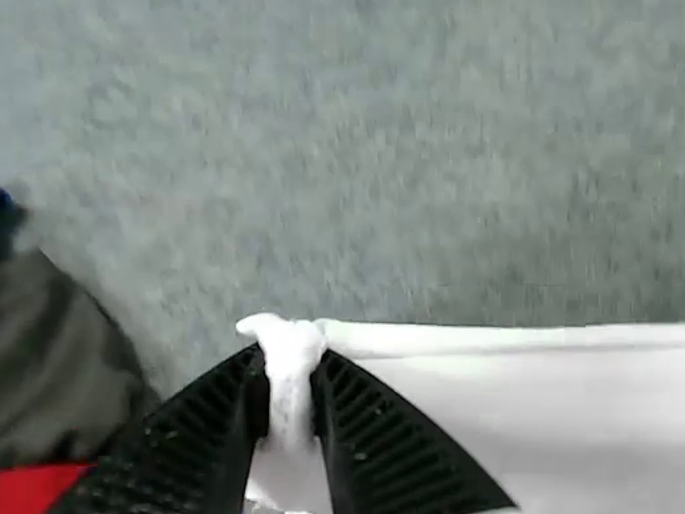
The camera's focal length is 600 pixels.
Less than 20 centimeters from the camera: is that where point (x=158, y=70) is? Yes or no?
No

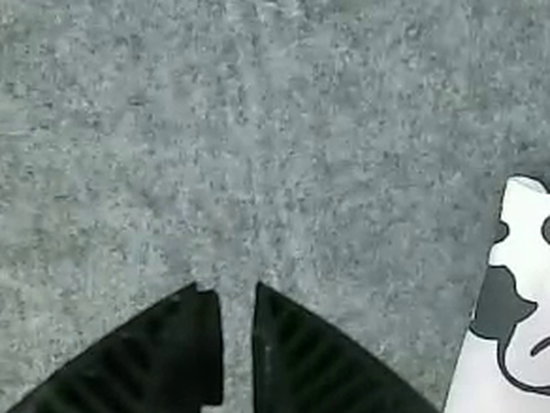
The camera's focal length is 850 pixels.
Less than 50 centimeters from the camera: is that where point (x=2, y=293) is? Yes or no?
Yes

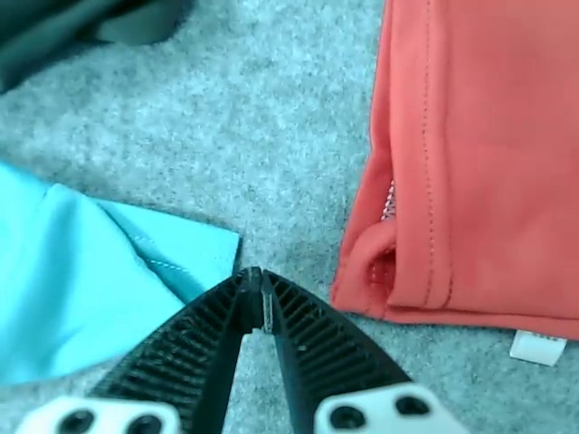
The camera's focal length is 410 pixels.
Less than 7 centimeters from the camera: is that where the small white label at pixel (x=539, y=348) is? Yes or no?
No

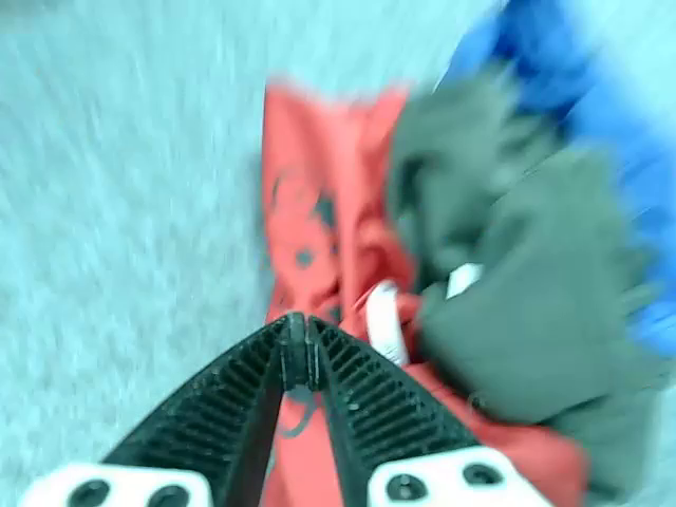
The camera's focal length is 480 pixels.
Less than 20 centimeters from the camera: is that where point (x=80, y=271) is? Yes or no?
No

